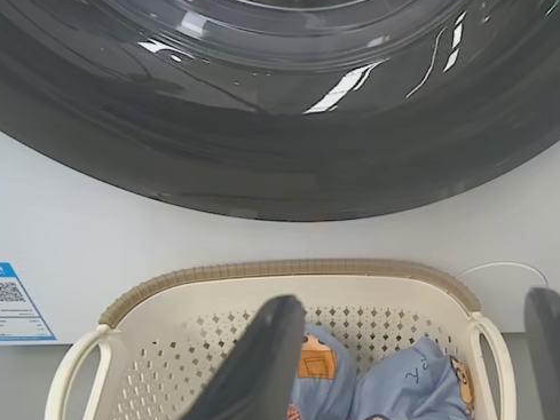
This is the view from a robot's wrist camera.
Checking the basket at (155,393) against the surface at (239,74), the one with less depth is the surface at (239,74).
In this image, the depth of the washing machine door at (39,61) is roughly 13.1 inches.
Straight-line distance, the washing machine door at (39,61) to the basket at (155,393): 10.6 inches.
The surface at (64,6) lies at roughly 13.0 inches from the camera.
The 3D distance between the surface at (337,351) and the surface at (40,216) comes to 9.2 inches.
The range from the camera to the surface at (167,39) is 14.0 inches.
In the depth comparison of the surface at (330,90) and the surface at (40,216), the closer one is the surface at (330,90).
